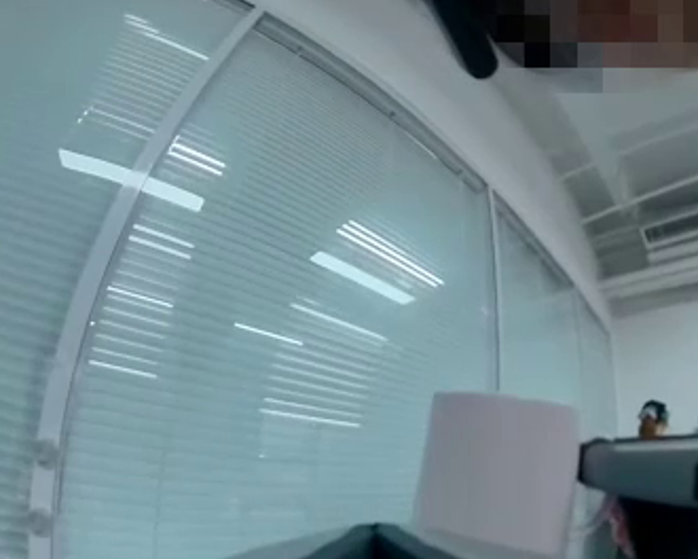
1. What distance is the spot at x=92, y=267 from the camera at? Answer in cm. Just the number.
48.0
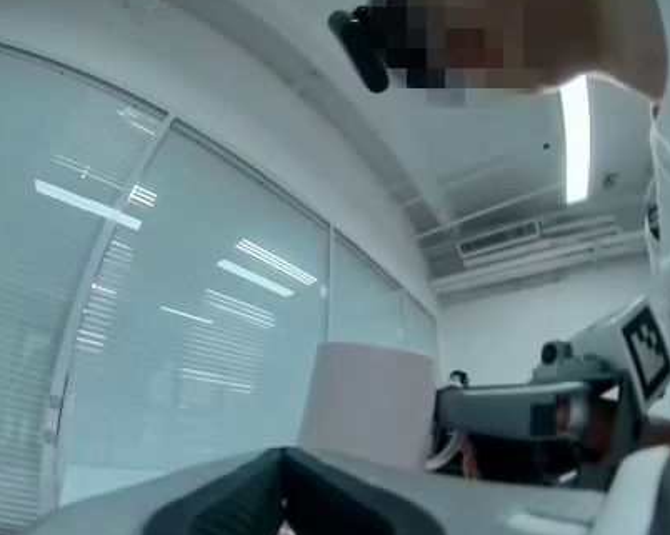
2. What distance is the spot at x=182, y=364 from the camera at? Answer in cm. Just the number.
75.7
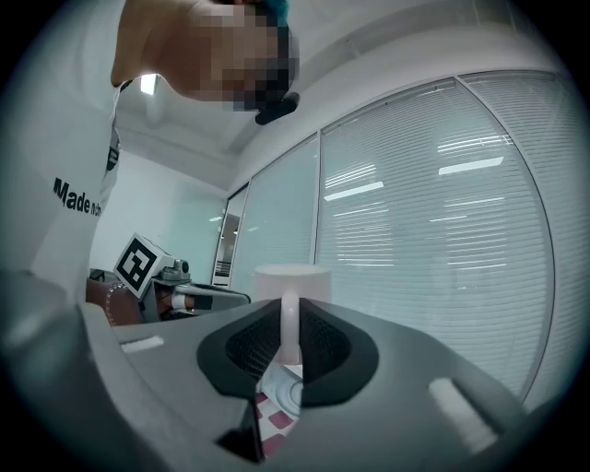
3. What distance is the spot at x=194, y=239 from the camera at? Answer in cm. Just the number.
232.9
